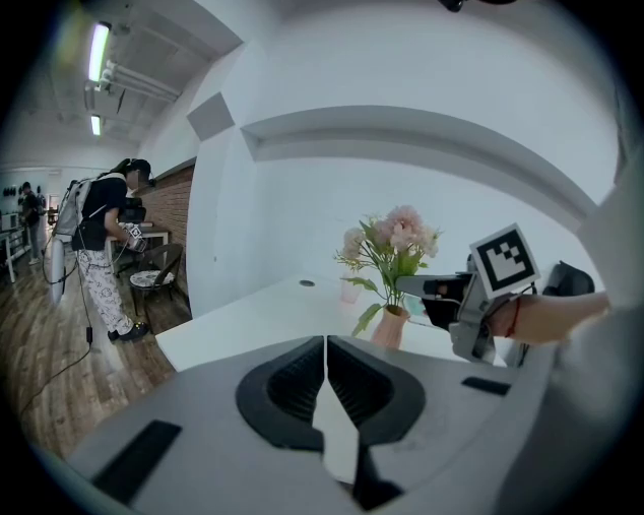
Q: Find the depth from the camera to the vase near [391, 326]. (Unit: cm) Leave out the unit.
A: 23
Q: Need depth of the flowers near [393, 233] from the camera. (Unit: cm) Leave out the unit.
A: 22
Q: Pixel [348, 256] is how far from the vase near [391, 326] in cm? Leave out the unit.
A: 14
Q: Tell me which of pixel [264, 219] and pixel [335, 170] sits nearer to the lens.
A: pixel [335, 170]
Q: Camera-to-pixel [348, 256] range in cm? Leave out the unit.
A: 28
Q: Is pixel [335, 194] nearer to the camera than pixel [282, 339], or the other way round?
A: pixel [282, 339]
